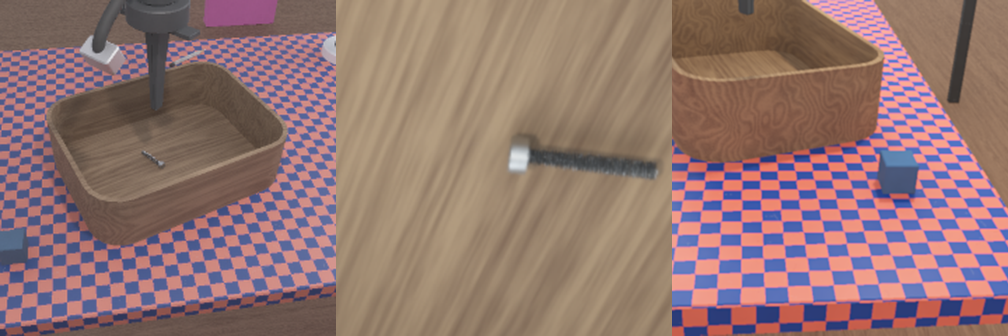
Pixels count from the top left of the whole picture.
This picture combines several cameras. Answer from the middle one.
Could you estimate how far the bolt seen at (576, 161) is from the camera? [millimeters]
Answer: 232 mm
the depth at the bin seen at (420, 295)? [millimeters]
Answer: 263 mm
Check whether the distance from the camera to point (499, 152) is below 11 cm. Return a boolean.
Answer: false
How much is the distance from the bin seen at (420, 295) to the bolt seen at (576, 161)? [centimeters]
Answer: 7.4 cm
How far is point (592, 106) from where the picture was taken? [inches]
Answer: 9.2 in
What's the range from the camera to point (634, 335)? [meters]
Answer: 0.265 m
